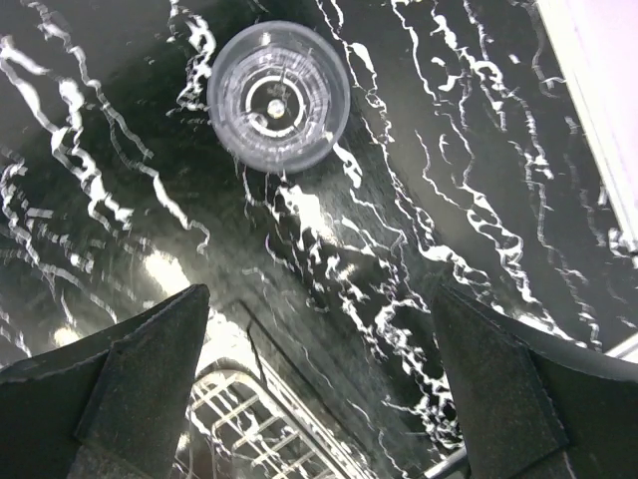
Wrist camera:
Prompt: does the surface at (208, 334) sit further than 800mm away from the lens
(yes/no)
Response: No.

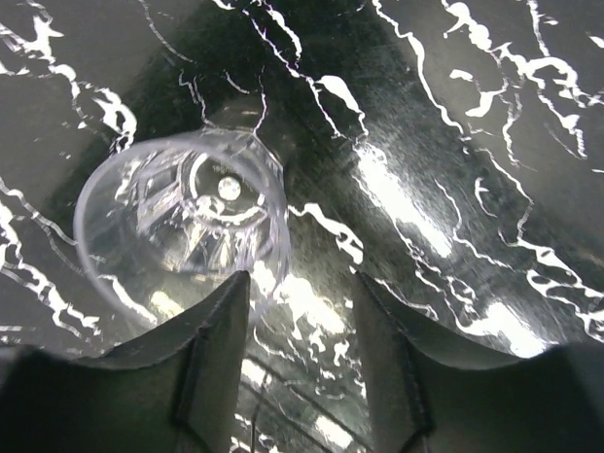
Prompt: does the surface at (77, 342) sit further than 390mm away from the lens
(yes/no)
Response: No.

